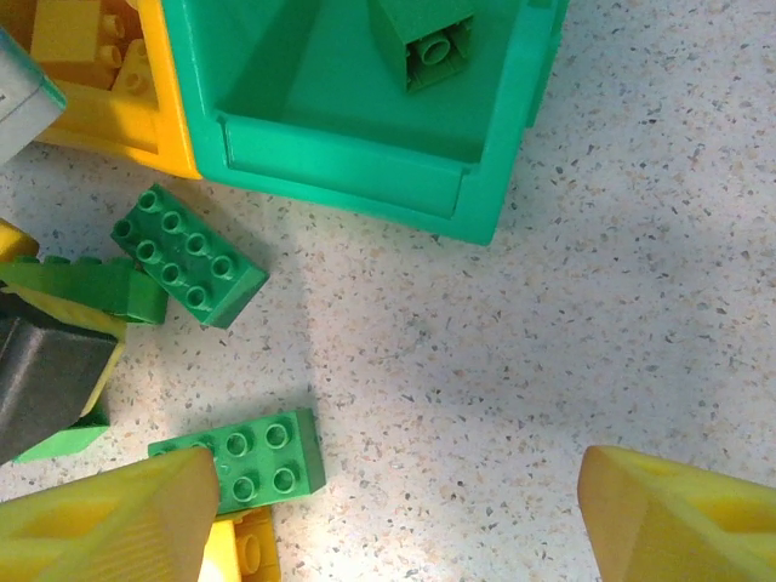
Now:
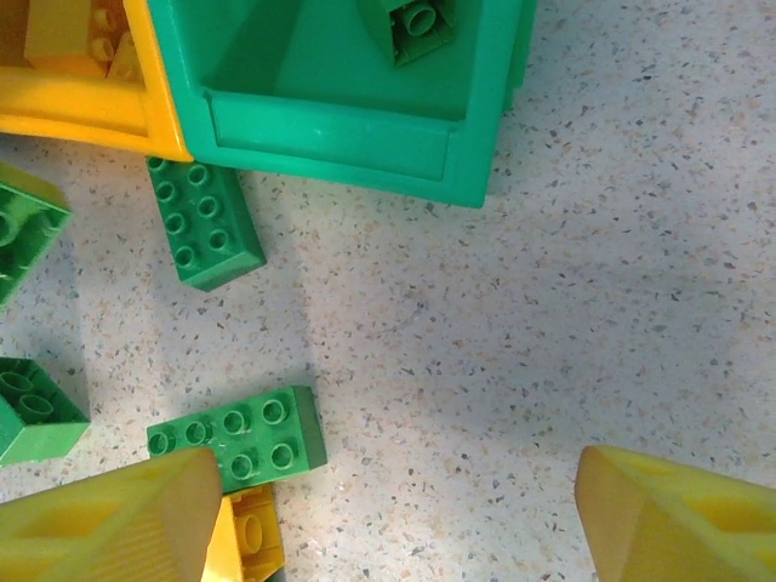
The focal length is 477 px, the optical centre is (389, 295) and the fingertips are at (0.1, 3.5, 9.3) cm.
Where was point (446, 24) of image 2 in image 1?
[460, 55]
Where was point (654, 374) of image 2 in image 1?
[645, 412]
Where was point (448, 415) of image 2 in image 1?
[445, 442]
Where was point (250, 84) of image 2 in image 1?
[262, 103]
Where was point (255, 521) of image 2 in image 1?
[254, 541]
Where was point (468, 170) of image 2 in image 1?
[479, 211]
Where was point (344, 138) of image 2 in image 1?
[357, 170]
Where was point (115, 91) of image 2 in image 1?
[125, 105]
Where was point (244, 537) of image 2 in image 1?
[244, 558]
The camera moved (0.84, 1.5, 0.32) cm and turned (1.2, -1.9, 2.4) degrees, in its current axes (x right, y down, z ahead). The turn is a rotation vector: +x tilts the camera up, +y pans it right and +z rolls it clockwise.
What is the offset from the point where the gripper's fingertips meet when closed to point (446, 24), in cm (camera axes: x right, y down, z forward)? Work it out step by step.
Same point in image 1: (460, 55)
Lens distortion: small
With the camera's turn undone = (460, 55) rotated by (-1.2, 1.9, -2.4) degrees = (466, 63)
Shift in y = 63 - 24 = 39 px
Pixels from centre = 63 - 295 = -232 px
Depth = (focal length · move down - pixels from centre · move ahead) / shift = (477 · 1.5 - (-232) · 0.32) / 39 = (715.5 - (-74.24)) / 39 = 789.74 / 39 = 20.2 cm
Right of the camera ≈ 2.5 cm
Down from the camera ≈ -11.6 cm
From the fingertips = (right, down, depth) - fingertips = (2.5, -11.6, 20.2) - (0.1, 3.5, 9.3) = (2.4, -15.1, 10.9) cm
If I closed now, would that point be between the fingertips? no
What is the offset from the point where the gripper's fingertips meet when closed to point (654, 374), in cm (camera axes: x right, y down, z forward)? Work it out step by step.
Same point in image 1: (645, 412)
Lens distortion: small
With the camera's turn undone = (645, 412) rotated by (-1.2, 1.9, -2.4) degrees = (672, 414)
Shift in y = 414 - 374 = 40 px
Pixels from centre = 414 - 295 = 119 px
Depth = (focal length · move down - pixels from centre · move ahead) / shift = (477 · 1.5 - 119 · 0.32) / 40 = (715.5 - 38.08) / 40 = 677.42 / 40 = 16.9 cm
Right of the camera = (x - centre x) · depth / focal length = (654 - 389) · 16.9 / 477 = 9.4 cm
Down from the camera = (y - centre y) · depth / focal length = (374 - 295) · 16.9 / 477 = 2.8 cm
From the fingertips = (right, down, depth) - fingertips = (9.4, 2.8, 16.9) - (0.1, 3.5, 9.3) = (9.3, -0.7, 7.6) cm
If I closed now, would that point be between the fingertips? no
